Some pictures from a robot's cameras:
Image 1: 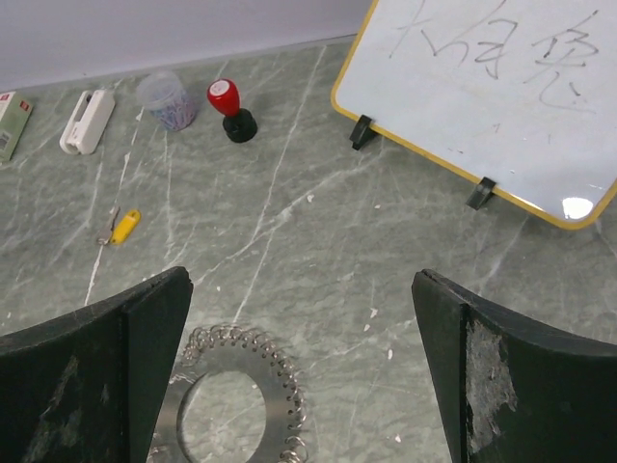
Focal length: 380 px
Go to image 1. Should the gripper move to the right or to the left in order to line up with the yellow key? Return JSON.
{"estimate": "left"}

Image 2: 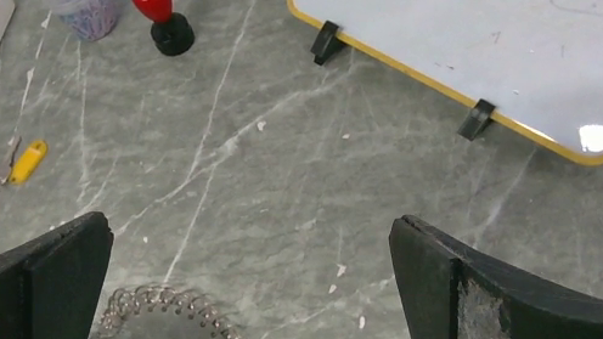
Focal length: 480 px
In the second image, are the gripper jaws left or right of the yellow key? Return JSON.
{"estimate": "right"}

